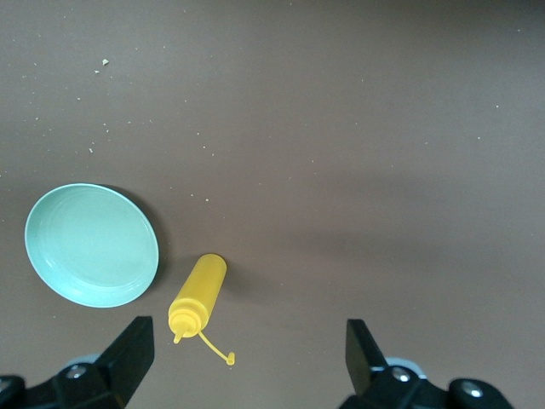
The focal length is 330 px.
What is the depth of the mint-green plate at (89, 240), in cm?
47.3
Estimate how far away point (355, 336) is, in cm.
12.9
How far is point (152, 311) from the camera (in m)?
0.542
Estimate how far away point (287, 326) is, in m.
0.541
